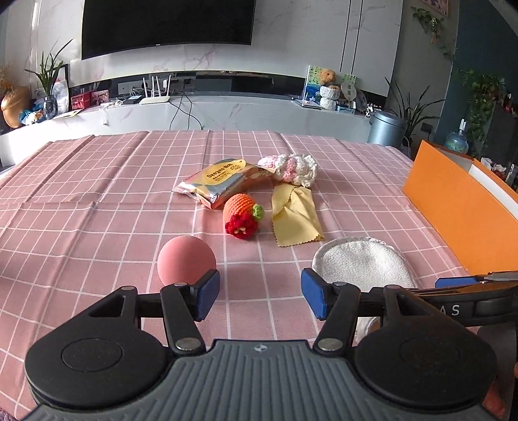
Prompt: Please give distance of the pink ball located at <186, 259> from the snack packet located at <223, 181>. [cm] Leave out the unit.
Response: 15.3

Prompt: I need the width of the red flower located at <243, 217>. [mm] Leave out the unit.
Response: 44

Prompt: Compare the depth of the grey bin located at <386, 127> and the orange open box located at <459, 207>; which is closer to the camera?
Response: orange open box

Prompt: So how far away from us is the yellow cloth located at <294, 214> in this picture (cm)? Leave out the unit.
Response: 31.4

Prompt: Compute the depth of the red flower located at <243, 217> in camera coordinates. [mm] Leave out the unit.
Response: 263

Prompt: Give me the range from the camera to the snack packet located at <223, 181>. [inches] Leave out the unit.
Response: 12.6

